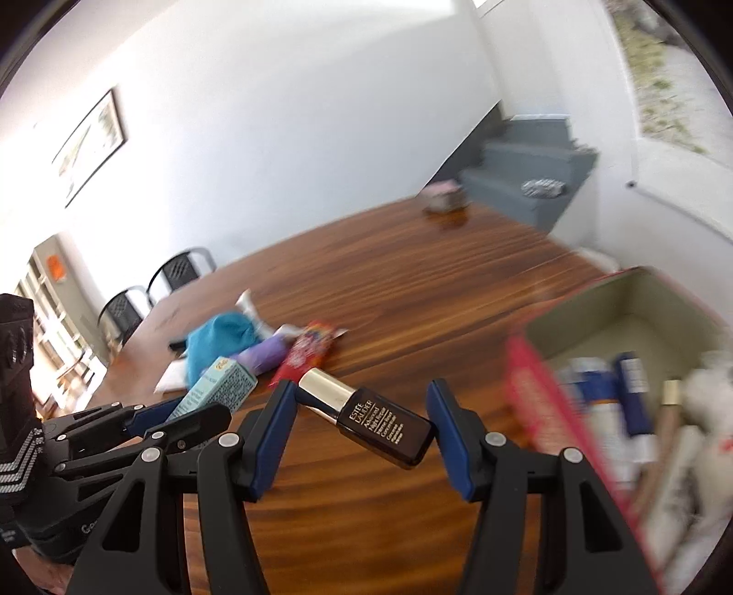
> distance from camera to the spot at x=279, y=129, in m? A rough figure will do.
1.51 m.
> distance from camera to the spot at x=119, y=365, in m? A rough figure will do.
0.47 m.
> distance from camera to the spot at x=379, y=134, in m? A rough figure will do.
1.57 m.
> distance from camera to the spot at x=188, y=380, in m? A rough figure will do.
0.31 m.
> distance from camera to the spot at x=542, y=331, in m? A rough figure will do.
0.18 m.
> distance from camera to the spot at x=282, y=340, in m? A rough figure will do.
0.30 m.
